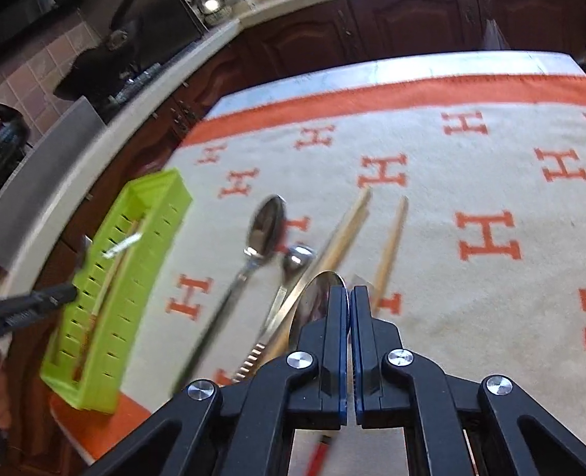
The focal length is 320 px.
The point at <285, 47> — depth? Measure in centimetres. about 88.5 centimeters
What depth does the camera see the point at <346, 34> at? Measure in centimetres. about 79.2 centimeters
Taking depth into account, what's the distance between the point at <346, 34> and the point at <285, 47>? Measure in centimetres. about 20.4 centimeters
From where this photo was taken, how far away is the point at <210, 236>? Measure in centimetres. about 33.7 centimeters
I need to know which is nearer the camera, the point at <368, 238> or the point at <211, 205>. the point at <368, 238>
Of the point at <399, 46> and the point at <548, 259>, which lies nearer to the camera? the point at <548, 259>
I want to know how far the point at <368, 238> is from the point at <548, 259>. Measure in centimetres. about 14.3 centimeters
